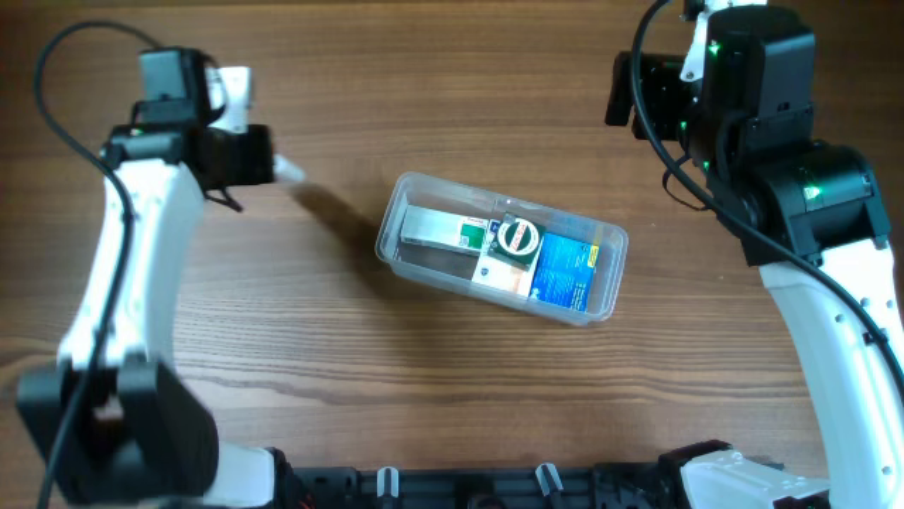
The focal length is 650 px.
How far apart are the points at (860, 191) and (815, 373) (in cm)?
11.8
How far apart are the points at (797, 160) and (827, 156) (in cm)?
1.8
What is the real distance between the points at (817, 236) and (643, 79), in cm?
21.2
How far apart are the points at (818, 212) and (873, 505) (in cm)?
17.7
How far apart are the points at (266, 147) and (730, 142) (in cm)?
48.0
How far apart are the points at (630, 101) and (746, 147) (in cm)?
15.5
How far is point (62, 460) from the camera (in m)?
0.428
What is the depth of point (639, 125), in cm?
55.6
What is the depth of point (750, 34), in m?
0.404
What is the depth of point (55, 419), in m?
0.411
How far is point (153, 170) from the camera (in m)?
0.515
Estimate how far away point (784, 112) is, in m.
0.419
